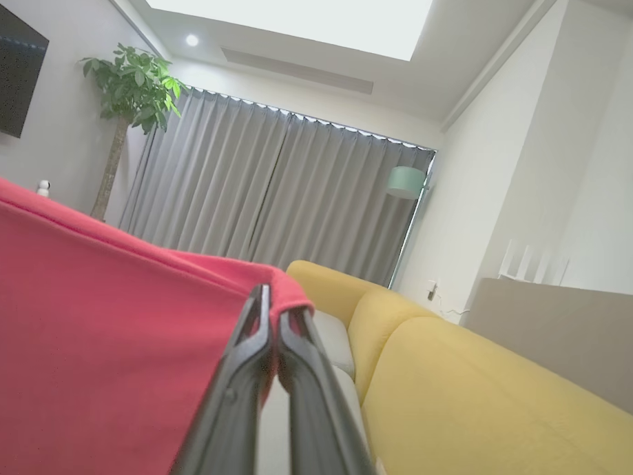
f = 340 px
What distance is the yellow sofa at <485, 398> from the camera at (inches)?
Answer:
22.8
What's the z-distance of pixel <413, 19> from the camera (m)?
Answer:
2.376
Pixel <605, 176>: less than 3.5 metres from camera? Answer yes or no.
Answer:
yes
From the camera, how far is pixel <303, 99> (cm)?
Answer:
365.8
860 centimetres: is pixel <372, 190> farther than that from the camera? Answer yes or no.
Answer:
no
